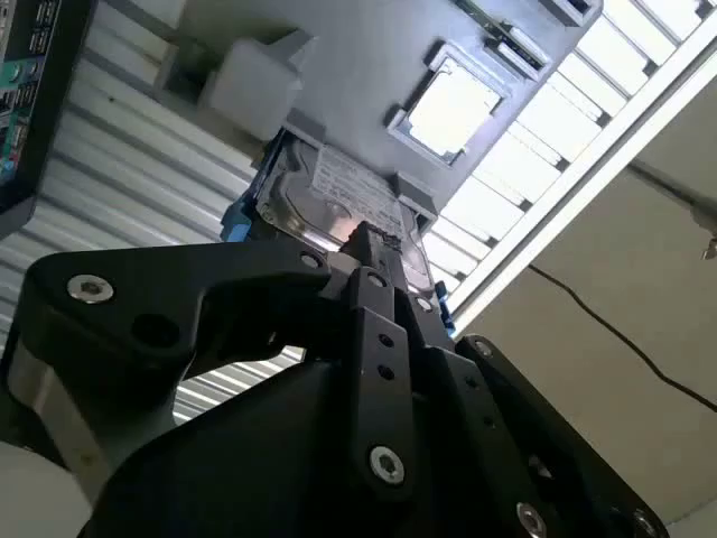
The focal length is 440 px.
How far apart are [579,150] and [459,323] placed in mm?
176

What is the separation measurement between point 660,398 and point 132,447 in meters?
2.03

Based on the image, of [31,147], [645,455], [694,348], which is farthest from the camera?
[645,455]

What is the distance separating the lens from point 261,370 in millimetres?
441

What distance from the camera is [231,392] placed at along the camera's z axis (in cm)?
45.8

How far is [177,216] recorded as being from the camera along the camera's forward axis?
35.0cm

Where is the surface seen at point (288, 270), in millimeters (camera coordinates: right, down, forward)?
(-16, -1, 100)

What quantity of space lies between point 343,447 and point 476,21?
11.32 inches

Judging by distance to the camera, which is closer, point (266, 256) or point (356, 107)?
point (266, 256)

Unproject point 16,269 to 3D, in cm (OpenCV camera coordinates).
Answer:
(-29.2, -0.3, 37.3)

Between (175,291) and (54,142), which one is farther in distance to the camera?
(54,142)

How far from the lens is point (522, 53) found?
263 mm

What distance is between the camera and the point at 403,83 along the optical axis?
0.958 ft

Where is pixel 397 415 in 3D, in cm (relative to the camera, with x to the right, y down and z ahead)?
(0.6, 2.4, 7.3)

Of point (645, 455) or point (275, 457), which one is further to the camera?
point (645, 455)

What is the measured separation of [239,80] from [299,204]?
5.8 cm

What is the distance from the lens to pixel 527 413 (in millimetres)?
98

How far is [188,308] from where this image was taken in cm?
7.5

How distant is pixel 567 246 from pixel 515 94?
1125 millimetres

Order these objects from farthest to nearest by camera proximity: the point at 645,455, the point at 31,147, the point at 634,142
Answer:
1. the point at 645,455
2. the point at 634,142
3. the point at 31,147

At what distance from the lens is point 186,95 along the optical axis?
0.26 metres

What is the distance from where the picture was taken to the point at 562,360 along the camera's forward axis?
5.098ft

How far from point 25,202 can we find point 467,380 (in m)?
0.34
